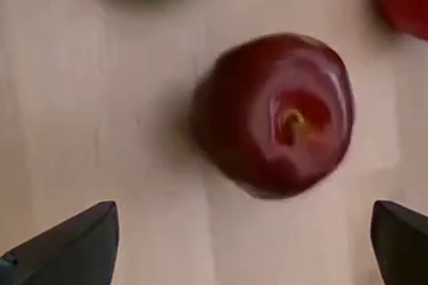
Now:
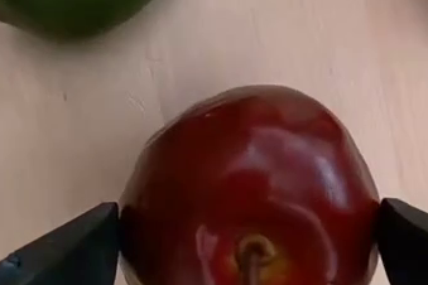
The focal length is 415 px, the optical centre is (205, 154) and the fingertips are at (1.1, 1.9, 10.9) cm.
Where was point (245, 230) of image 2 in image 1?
[288, 105]
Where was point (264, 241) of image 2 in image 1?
[298, 114]
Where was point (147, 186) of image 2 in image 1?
[219, 80]
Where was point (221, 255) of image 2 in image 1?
[277, 116]
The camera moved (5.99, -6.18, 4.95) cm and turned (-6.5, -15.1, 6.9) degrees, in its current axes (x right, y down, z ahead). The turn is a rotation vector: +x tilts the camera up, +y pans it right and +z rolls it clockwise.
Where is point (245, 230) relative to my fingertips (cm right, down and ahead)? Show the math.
In image 1: (288, 105)
Lens distortion: small
With the camera's turn undone = (288, 105) rotated by (6.5, 15.1, -6.9) degrees = (404, 31)
Parallax in y = 31 - 230 = -199 px
Pixels from centre = 31 - 154 = -123 px
Depth = (focal length × move down - pixels from centre × move ahead) / parallax = (415 × (-6.18) - (-123) × 4.95) / (-199) = (-2564.7 - (-608.85)) / (-199) = -1955.85 / (-199) = 9.8 cm
Right of the camera = (x - centre x) × depth / focal length = (245 - 205) × 9.8 / 415 = 0.9 cm
Down from the camera = (y - centre y) × depth / focal length = (230 - 154) × 9.8 / 415 = 1.8 cm
Offset = (right, down, depth) - fingertips = (0.9, 1.8, 9.8) - (1.1, 1.9, 10.9) = (-0.2, -0.1, -1.1) cm
If I closed now, would that point be between the fingertips? yes
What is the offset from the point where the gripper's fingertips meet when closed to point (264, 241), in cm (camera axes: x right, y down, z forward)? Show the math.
In image 1: (298, 114)
Lens distortion: small
With the camera's turn undone = (298, 114) rotated by (6.5, 15.1, -6.9) degrees = (417, 39)
Parallax in y = 39 - 241 = -202 px
Pixels from centre = 39 - 154 = -115 px
Depth = (focal length × move down - pixels from centre × move ahead) / parallax = (415 × (-6.18) - (-115) × 4.95) / (-202) = (-2564.7 - (-569.25)) / (-202) = -1995.45 / (-202) = 9.9 cm
Right of the camera = (x - centre x) × depth / focal length = (264 - 205) × 9.9 / 415 = 1.4 cm
Down from the camera = (y - centre y) × depth / focal length = (241 - 154) × 9.9 / 415 = 2.1 cm
Offset = (right, down, depth) - fingertips = (1.4, 2.1, 9.9) - (1.1, 1.9, 10.9) = (0.3, 0.2, -1.0) cm
If I closed now, would that point be between the fingertips? yes
